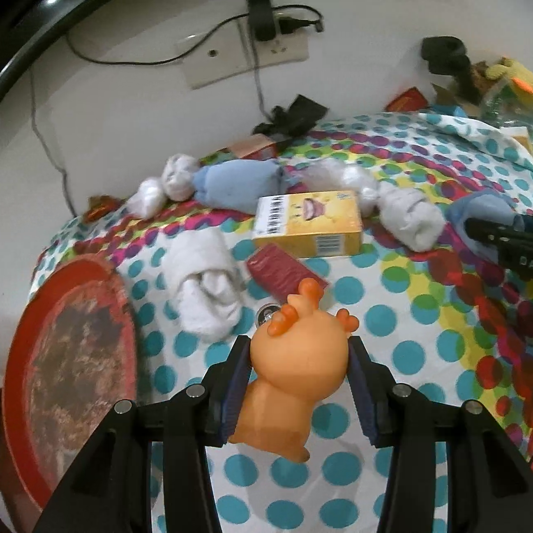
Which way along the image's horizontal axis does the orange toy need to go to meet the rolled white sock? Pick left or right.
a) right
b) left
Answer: b
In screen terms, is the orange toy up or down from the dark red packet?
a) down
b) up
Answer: a
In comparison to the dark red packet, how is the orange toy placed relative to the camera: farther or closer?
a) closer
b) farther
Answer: a
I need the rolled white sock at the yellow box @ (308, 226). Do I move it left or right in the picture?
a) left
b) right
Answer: b
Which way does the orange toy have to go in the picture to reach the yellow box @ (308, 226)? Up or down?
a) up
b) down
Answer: a
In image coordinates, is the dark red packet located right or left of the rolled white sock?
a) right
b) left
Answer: a
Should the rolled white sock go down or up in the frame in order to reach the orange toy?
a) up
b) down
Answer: b
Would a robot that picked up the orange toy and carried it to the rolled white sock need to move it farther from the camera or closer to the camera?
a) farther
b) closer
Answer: a
